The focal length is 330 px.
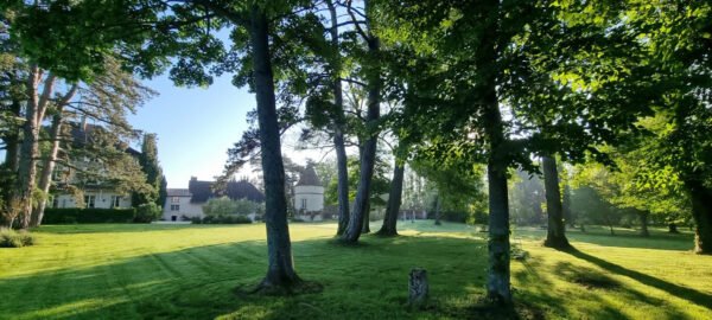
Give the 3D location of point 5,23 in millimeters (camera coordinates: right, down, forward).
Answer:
(-16651, -6508, 15477)

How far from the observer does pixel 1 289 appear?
678cm

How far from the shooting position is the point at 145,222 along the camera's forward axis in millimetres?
35406

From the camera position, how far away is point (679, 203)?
16156 mm

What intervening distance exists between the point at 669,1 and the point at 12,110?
2799 cm

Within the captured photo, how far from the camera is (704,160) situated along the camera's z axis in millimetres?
6504

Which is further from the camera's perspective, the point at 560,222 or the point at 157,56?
the point at 560,222

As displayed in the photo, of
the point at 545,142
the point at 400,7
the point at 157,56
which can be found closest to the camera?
the point at 545,142

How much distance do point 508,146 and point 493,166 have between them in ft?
1.48

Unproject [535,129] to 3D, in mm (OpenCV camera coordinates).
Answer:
(3012, -507, 5461)

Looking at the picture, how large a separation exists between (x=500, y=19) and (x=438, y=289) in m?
5.38

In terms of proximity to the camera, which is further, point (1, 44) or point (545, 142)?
point (1, 44)

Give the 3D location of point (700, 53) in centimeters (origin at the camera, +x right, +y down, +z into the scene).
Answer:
(691, -213, 653)

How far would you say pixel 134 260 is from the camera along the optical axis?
10.7 meters

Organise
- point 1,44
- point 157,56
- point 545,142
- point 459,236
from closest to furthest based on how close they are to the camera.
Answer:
point 545,142
point 157,56
point 1,44
point 459,236

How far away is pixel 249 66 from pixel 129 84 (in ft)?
53.6

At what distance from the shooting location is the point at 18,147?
19953mm

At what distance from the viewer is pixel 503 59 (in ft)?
16.0

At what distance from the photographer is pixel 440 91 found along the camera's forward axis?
5.60 meters

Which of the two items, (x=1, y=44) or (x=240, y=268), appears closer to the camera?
(x=240, y=268)

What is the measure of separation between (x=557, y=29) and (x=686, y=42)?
345cm

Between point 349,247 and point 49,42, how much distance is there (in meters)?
11.8

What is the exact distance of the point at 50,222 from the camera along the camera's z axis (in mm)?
30188
